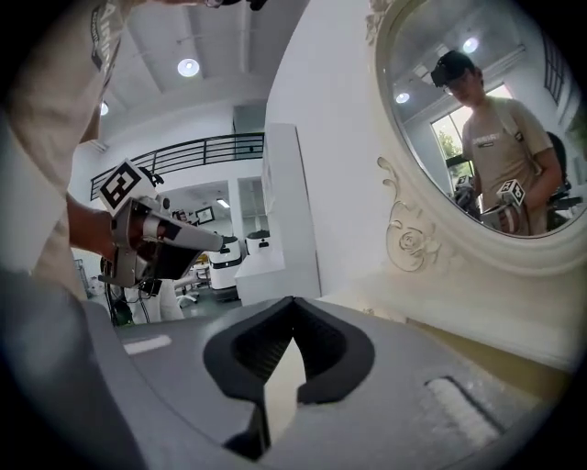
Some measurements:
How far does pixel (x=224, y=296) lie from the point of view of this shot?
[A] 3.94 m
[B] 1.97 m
[B]
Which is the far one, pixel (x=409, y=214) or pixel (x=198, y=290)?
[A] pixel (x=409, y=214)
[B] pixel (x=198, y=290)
[B]
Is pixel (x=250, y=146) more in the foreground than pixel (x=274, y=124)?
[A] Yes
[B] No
[B]
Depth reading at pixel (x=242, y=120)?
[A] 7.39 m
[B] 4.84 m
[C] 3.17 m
[C]
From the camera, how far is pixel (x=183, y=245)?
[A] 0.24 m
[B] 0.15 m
[B]
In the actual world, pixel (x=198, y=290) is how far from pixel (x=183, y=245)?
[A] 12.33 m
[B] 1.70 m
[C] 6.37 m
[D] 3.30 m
[D]
